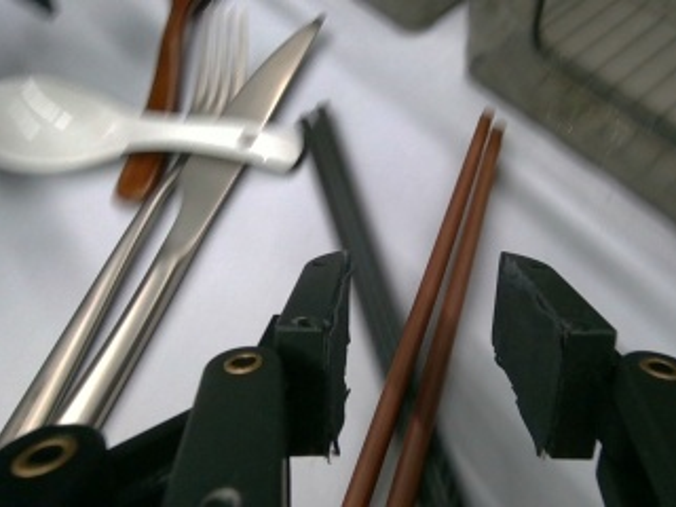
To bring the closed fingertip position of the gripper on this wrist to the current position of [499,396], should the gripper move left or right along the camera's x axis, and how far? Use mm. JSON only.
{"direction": "right", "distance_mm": 27}

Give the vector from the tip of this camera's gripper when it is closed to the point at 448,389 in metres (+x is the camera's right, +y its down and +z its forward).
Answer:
(0.014, 0.033, 0.020)

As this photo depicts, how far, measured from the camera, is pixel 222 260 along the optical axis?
16.8 cm

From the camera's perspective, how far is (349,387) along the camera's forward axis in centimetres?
13.8

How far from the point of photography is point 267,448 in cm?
5.2

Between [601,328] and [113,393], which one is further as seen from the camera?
[113,393]

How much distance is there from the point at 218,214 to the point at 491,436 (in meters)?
0.12

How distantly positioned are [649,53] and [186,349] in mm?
203

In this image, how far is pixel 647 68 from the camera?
6.48 inches

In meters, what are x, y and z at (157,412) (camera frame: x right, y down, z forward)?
(-0.056, 0.050, 0.148)

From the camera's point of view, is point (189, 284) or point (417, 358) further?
point (189, 284)

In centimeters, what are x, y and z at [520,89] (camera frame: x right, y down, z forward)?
(6.5, -5.8, 15.7)

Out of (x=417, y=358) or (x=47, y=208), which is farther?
(x=47, y=208)

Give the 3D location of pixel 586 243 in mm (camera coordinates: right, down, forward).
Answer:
(80, -3, 141)

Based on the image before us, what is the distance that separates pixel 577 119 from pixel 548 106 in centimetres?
1.2

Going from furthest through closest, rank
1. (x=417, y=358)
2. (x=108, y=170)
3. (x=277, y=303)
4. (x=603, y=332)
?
(x=108, y=170)
(x=277, y=303)
(x=417, y=358)
(x=603, y=332)

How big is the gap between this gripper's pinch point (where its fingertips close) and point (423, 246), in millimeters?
44

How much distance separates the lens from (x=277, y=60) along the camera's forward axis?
19.6cm

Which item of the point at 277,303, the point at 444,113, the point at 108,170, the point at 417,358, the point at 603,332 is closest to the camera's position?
the point at 603,332

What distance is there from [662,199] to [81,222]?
20.8 cm

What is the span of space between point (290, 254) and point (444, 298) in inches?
2.21

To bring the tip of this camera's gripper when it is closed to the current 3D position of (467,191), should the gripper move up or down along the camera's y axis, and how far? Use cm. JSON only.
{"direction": "up", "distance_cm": 2.8}

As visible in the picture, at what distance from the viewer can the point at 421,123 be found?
0.18 meters

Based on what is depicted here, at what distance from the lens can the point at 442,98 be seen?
0.18 m

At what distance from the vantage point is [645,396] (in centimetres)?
5.7

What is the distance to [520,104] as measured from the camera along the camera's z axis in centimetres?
16.2
